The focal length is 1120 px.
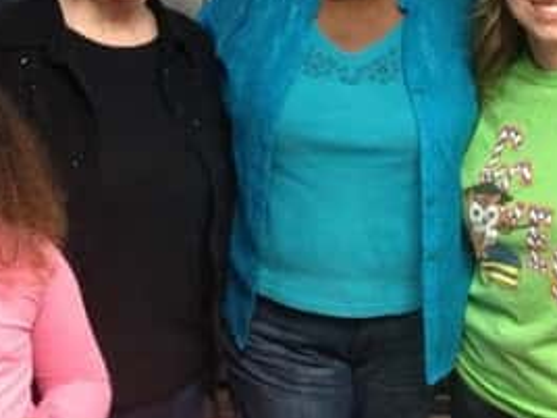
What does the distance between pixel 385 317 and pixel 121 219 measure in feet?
1.22

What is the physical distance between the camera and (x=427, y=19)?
1.46 metres

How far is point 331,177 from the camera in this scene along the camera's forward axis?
4.65ft

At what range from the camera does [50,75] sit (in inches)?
51.7

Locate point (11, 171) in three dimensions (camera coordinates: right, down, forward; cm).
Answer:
(-30, -4, 123)

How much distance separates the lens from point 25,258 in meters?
1.19

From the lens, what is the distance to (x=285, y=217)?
1.44m

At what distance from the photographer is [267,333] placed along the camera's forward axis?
1506mm

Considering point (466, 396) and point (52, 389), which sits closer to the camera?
point (52, 389)

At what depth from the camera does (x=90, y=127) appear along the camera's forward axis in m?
1.32

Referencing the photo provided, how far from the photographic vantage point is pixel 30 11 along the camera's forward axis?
133 cm

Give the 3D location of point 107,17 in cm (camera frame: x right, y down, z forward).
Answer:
(-21, -24, 137)

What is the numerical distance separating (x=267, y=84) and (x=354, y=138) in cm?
14

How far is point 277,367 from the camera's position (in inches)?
59.5

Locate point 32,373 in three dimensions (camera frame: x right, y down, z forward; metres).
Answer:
(-0.27, 0.18, 1.23)

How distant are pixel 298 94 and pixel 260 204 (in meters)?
0.15

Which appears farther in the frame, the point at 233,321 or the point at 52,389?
the point at 233,321

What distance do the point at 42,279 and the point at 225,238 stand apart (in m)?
0.33

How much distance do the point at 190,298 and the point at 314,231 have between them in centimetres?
18

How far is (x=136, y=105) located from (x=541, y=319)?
548 mm
